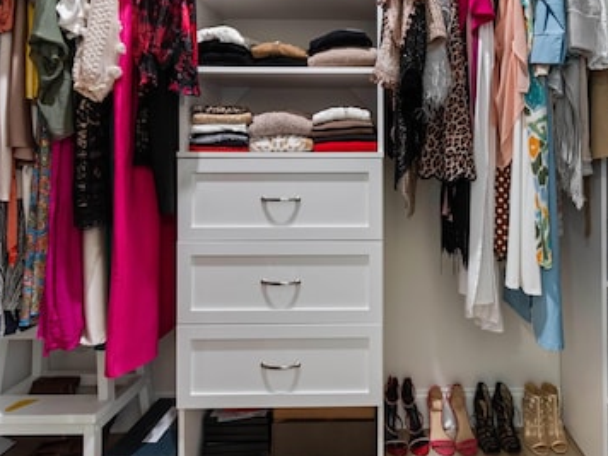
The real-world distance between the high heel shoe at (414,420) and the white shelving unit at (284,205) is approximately 0.90 m.
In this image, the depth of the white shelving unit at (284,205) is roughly 1.66 m.
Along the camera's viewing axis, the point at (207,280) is 1.64 m out.
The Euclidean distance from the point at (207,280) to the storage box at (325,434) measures 0.62 m.
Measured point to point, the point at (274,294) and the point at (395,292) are 0.55 m apart.
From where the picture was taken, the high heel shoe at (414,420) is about 1.93 m away.
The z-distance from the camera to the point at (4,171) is 1.52 m.
